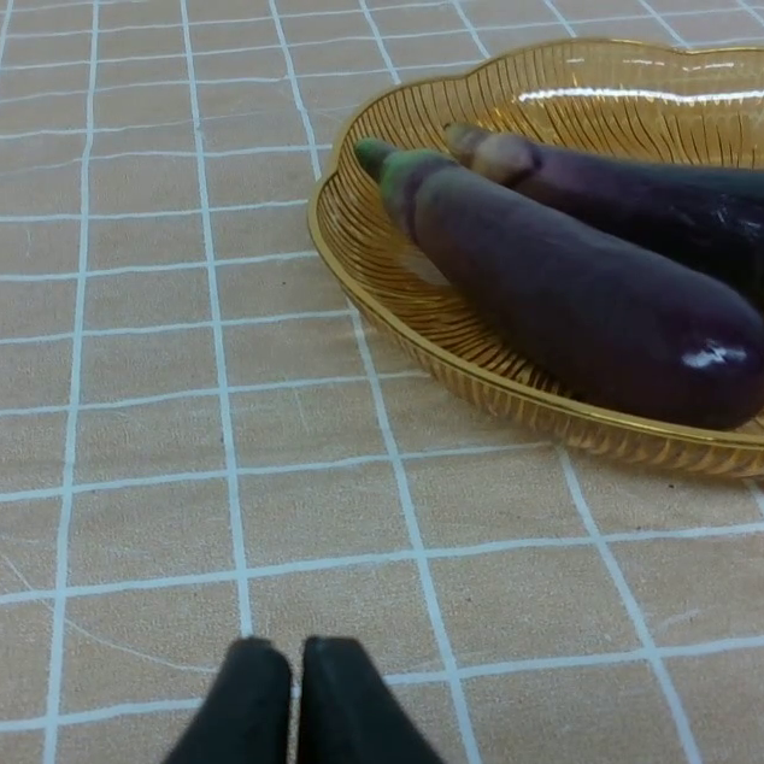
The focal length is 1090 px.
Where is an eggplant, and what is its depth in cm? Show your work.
Location: (628, 323)
Opposite edges: (523, 355), (584, 224)
Size in the image = √((584 − 523)² + (355 − 224)²) = 145 px
Physical size ≈ 4.1 cm
Depth = focal length × physical size / size in the image = 1090 × 4.1 / 145 = 30.8 cm
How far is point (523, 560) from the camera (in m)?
0.277
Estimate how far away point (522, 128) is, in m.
0.415
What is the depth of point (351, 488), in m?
0.301
